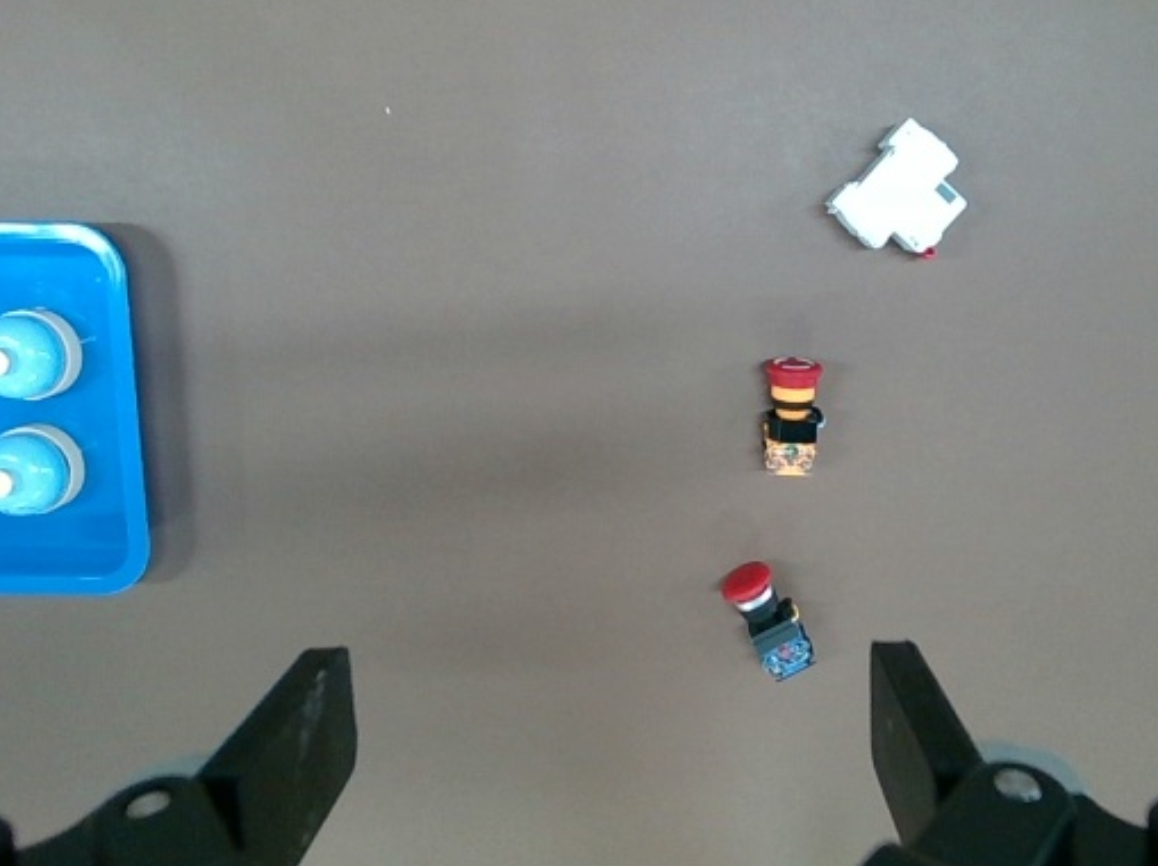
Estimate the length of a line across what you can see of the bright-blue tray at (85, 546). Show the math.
Physical size ≈ 26.5 cm
Edges: (43, 223), (43, 592)
Apparent size = 592 - 223 = 369 px
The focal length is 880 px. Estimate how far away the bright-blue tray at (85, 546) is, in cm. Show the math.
Depth = focal length · physical size / apparent size = 880 · 26.5 / 369 = 63.2 cm
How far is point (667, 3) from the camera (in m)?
0.585
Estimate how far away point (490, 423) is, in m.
0.630
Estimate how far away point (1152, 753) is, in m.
0.654
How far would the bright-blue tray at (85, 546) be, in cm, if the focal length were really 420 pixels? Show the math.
Depth = focal length · physical size / apparent size = 420 · 26.5 / 369 = 30.2 cm
